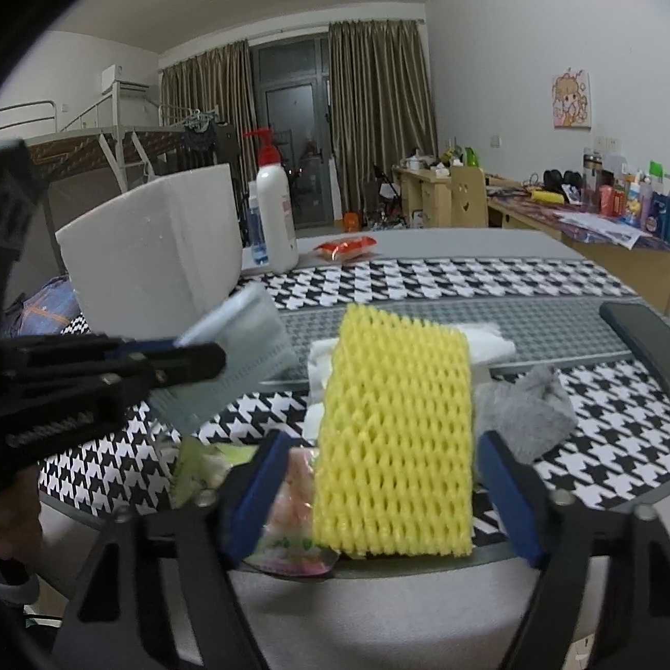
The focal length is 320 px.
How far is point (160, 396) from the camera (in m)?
0.119
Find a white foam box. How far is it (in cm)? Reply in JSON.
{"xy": [151, 259], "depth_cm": 22.1}
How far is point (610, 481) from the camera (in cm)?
12.9
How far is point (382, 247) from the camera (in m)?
0.459
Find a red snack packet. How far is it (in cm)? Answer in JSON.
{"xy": [343, 250], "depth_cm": 39.8}
